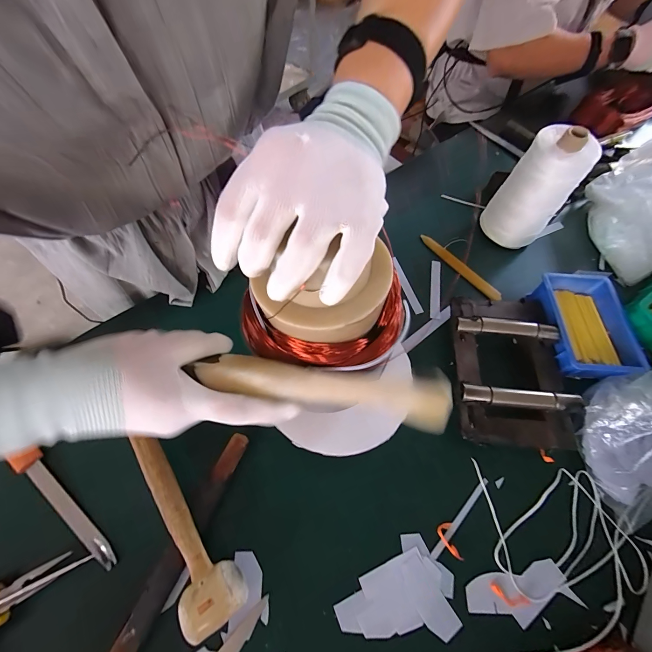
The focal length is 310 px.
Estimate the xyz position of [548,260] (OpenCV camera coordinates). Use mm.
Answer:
(425, -124, 584)

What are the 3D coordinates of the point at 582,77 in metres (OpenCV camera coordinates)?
(0.605, -0.587, 0.723)

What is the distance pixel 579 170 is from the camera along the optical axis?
409mm

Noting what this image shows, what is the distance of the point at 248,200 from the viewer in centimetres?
17.6

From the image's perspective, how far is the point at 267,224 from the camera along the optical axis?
6.84 inches

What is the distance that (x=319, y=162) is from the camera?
175 millimetres

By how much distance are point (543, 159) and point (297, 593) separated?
1.981 feet

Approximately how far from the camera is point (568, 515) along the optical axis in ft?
1.16

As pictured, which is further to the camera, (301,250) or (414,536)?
(414,536)

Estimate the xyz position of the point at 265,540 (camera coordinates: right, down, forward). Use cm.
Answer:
(-6.7, 23.6, 33.7)

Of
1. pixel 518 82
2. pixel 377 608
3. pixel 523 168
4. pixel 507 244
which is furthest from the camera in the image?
pixel 518 82

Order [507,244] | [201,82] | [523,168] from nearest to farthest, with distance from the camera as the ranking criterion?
[201,82]
[523,168]
[507,244]

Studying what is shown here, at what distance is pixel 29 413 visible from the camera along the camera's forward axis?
0.17 meters

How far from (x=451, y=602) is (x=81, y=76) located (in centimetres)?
51.9

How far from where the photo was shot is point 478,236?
0.56 m

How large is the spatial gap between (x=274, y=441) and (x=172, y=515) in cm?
12.6

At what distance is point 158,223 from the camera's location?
369 mm

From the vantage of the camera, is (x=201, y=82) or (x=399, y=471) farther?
(x=399, y=471)

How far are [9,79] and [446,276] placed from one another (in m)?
0.50

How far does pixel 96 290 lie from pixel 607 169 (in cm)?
89.6

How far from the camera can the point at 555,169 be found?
412 millimetres

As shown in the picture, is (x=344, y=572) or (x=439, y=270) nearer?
(x=344, y=572)

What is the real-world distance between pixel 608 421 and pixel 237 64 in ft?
1.60
